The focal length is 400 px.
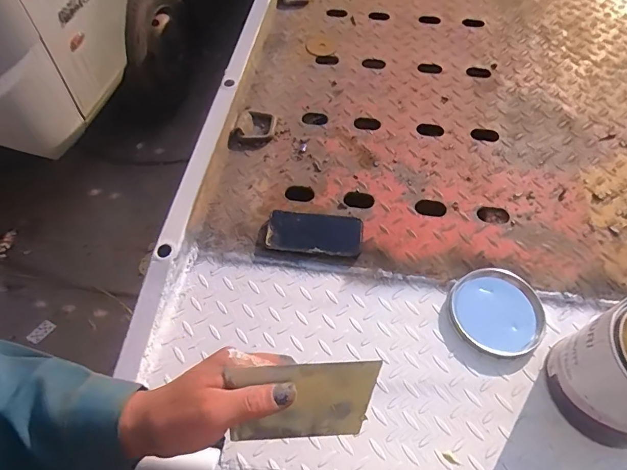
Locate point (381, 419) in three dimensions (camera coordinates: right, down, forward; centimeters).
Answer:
(9.1, 24.7, 54.1)

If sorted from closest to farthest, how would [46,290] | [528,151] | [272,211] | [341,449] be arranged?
1. [341,449]
2. [272,211]
3. [528,151]
4. [46,290]

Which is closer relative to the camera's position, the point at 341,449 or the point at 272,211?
the point at 341,449

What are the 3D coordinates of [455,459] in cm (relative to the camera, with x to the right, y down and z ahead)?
(18.1, 28.5, 51.4)

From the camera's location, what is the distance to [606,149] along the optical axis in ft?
2.618

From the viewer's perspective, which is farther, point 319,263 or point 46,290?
point 46,290

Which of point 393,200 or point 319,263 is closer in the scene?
point 319,263

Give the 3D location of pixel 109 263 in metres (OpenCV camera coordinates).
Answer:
(-0.881, 0.122, 1.746)

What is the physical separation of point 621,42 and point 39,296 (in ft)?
6.903

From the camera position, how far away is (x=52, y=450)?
33.0 centimetres

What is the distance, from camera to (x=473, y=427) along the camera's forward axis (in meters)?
0.535

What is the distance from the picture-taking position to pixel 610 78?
0.916 metres

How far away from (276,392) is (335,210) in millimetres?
446

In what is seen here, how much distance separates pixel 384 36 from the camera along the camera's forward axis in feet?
3.215

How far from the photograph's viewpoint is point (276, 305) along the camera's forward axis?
0.632 metres

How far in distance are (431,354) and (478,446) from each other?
0.127 metres

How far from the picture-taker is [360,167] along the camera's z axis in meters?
0.777

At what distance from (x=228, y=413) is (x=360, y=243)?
410 mm

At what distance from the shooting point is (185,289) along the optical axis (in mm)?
650

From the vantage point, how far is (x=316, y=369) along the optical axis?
34.5 cm

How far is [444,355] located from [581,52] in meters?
0.852

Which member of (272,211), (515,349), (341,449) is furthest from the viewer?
(272,211)

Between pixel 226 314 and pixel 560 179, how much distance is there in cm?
65.3
